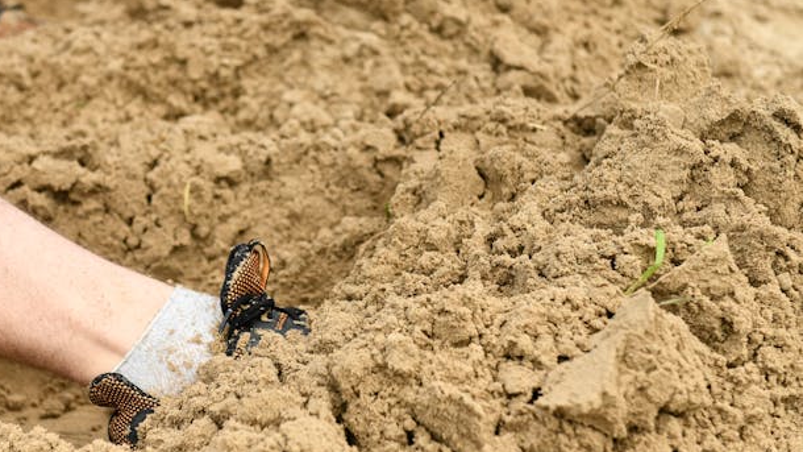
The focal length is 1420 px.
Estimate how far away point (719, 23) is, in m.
1.513
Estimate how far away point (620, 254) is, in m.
1.020
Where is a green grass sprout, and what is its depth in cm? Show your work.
Location: (653, 264)
Edges: (631, 294), (665, 232)
Apparent span = sqrt((665 - 631)^2 + (294 - 232)^2) = 71 px
True span: about 5.0 cm
Depth = focal length * true span / apparent span = 1420 * 5.0 / 71 = 100.0 cm
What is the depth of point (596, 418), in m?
0.936
